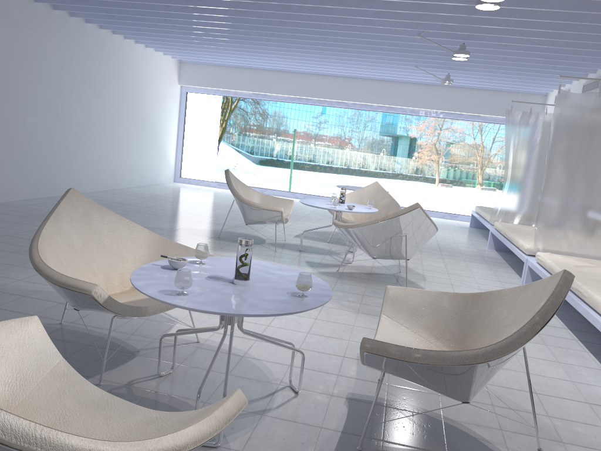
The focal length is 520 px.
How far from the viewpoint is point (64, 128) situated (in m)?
7.32

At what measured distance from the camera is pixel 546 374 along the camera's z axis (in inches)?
116

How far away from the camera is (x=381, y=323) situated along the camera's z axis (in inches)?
96.7

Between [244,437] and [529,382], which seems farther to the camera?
[529,382]

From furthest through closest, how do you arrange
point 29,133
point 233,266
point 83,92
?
point 83,92 → point 29,133 → point 233,266

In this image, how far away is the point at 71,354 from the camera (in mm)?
2505

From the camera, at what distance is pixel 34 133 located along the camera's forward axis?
6.74m

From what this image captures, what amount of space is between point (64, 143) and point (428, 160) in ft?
24.4

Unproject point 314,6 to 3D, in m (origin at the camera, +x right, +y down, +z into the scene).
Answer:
(0.14, -2.15, 5.10)

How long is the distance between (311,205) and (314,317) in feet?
6.14

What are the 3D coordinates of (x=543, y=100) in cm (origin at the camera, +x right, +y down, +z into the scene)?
(433, -223, 927)

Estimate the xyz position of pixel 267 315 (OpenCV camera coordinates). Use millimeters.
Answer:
(-114, 308, 1793)

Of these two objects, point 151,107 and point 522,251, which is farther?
point 151,107

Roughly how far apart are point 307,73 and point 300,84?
0.85 feet

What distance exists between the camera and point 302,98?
1026 cm

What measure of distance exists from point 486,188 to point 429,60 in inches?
194

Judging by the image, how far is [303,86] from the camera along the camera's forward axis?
10089 millimetres

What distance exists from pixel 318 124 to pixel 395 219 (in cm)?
799

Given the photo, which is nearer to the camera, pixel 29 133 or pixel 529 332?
pixel 529 332

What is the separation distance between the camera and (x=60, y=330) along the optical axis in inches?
109

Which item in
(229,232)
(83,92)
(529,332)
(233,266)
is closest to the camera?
(529,332)

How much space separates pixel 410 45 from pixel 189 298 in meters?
5.65

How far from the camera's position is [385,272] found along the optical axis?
4969 mm
